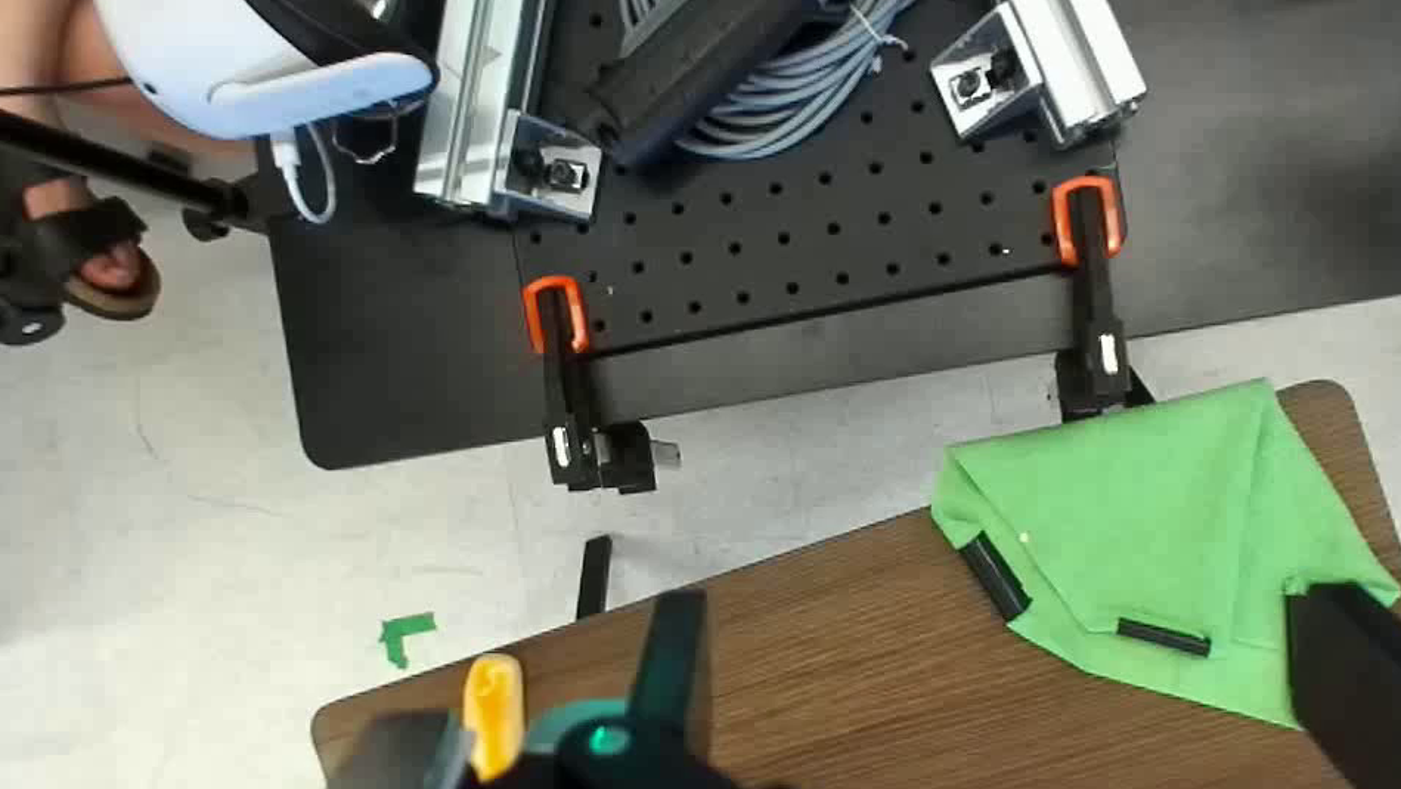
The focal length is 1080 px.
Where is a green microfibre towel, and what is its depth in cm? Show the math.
Location: (1162, 516)
Endpoints: (1082, 422), (1278, 723)
Apparent span = √((1278 − 1082)² + (723 − 422)²) = 359 px
Physical span ≈ 19.4 cm
Depth = focal length × physical span ÷ apparent span = 1080 × 19.4 ÷ 359 = 58.4 cm
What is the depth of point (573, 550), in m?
1.404
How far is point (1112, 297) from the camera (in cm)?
52.9
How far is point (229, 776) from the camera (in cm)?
146.3
